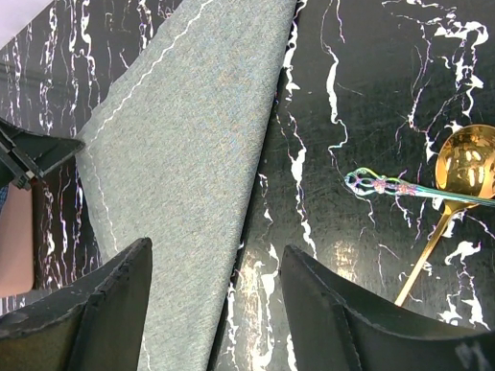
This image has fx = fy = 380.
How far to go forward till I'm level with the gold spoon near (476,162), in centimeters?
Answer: 7.5 centimeters.
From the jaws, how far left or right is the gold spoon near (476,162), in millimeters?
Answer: From here, 154 millimeters to the right.
